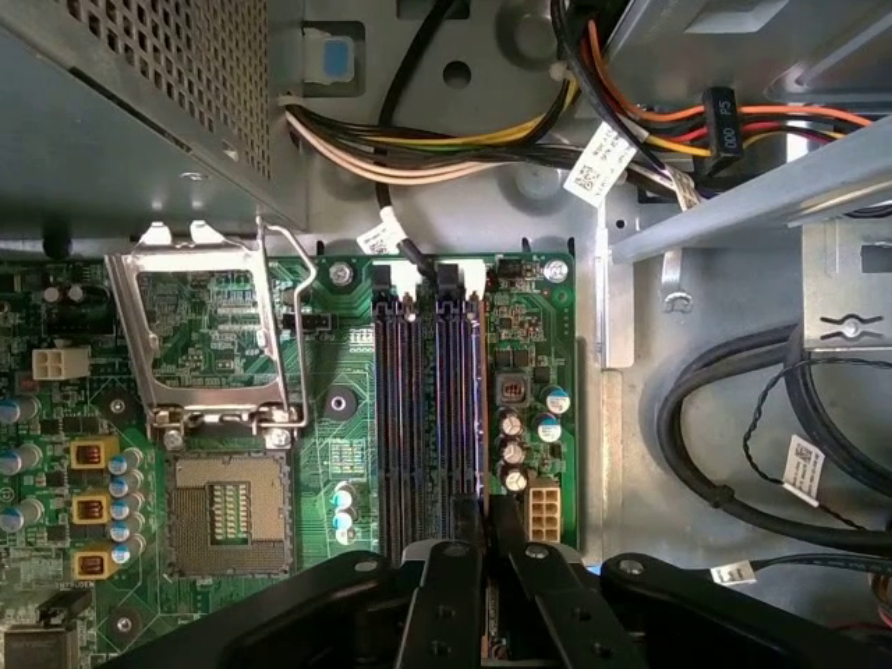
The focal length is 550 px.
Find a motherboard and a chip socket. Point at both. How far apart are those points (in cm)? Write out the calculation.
Motherboard: pixel (438, 389), depth ≈ 17.8 cm
Chip socket: pixel (227, 501), depth ≈ 18.4 cm
Difference in the image plane ≈ 8.1 cm
Depth difference = 18.4 - 17.8 = 0.6 cm
Distance = √(difference in the image plane² + depth difference²) = √(8.1² + 0.6²) = 8.1 cm
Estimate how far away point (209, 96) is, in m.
0.11
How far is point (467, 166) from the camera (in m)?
0.19
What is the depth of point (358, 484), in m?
0.19
